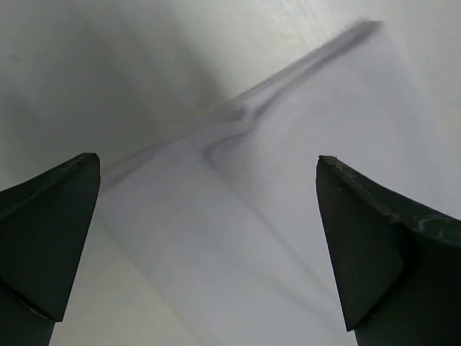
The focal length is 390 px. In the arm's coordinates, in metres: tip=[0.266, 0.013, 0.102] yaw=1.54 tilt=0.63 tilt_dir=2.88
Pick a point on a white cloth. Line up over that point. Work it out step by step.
White cloth: pixel (212, 210)
Where the gripper would land: (188, 107)
Offset right in the image ≈ 0.014 m
Offset up in the image ≈ -0.072 m
Image right, in the arm's axes = (cos(yaw), sin(yaw)) = (cos(1.54), sin(1.54)) = (0.031, 1.000)
Image up, in the arm's axes = (-sin(yaw), cos(yaw)) = (-1.000, 0.031)
Move = offset right * image right + offset up * image up = 0.014 * (0.031, 1.000) + (-0.072) * (-1.000, 0.031) = (0.072, 0.012) m
New position = tip + move = (0.266, 0.013) + (0.072, 0.012) = (0.338, 0.025) m
Distance to move = sqrt(0.072^2 + 0.012^2) = 0.073 m
Lined up to begin with (within 0.02 m)? 0.073 >= 0.02, so no
